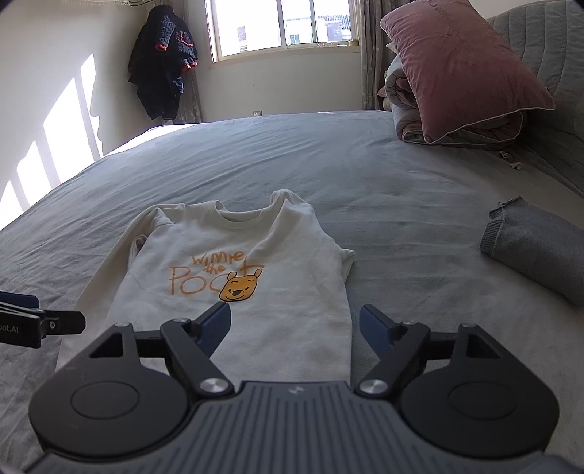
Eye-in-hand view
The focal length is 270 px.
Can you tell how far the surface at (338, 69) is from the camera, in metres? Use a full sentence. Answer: From where the picture was taken, the surface at (338, 69) is about 2.043 metres away.
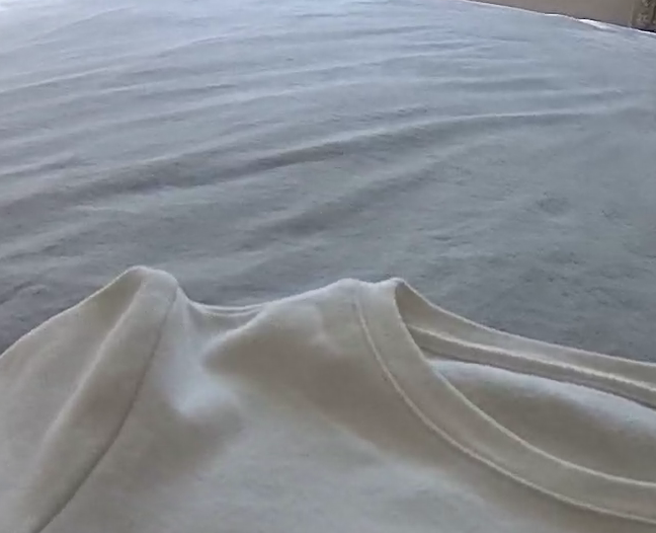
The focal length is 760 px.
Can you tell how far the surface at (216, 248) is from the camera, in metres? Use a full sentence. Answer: From where the picture was taken, the surface at (216, 248) is about 0.306 metres away.
